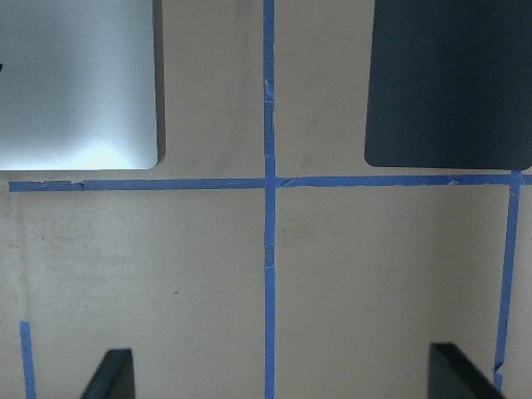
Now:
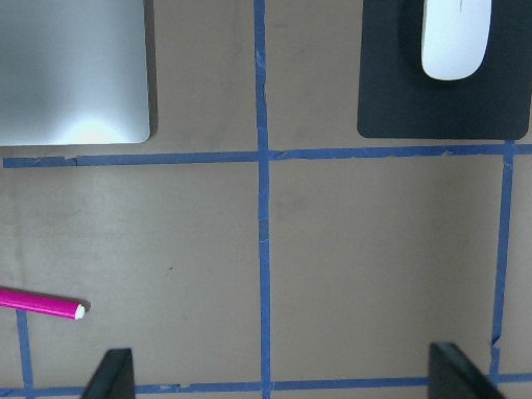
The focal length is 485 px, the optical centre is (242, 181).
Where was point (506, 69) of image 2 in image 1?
[514, 99]
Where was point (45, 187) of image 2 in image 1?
[51, 211]
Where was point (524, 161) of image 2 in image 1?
[530, 191]
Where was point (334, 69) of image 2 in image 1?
[342, 97]
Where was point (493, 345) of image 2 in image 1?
[496, 371]
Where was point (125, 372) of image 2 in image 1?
on the gripper
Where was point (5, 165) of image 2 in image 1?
[12, 189]
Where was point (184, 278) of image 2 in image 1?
[189, 302]
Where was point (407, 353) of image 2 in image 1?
[410, 379]
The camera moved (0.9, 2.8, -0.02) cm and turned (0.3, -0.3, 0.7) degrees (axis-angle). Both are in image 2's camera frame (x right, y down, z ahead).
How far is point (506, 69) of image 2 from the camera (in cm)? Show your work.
In image 1: (514, 99)
Lens distortion: small
With the camera's turn undone = (514, 99) rotated by (-0.3, 0.3, -0.7) degrees = (516, 98)
Shift in y = 98 - 69 = 29 px
Pixels from centre = 98 - 181 = -83 px
Depth = (focal length * move down - pixels from centre * move ahead) / shift = (485 * 2.8 - (-83) * (-0.02)) / 29 = (1358 - 1.66) / 29 = 1356.34 / 29 = 46.8 cm
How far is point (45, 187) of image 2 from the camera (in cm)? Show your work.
In image 1: (51, 211)
Lens distortion: small
With the camera's turn undone = (51, 211) rotated by (-0.3, 0.3, -0.7) degrees = (54, 216)
Shift in y = 216 - 187 = 29 px
Pixels from centre = 216 - 181 = 35 px
Depth = (focal length * move down - pixels from centre * move ahead) / shift = (485 * 2.8 - 35 * (-0.02)) / 29 = (1358 - (-0.7)) / 29 = 1358.7 / 29 = 46.9 cm
